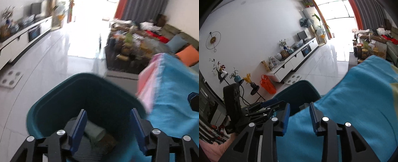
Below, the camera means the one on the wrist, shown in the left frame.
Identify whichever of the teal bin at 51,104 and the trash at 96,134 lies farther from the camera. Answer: the trash
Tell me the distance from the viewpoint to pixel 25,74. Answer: approximately 1109 mm
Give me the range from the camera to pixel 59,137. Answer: approximately 67 mm
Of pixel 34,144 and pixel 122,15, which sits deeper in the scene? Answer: pixel 122,15
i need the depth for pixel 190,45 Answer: approximately 1430 mm
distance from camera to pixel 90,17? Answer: approximately 3291 mm
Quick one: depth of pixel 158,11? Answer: approximately 2657 mm
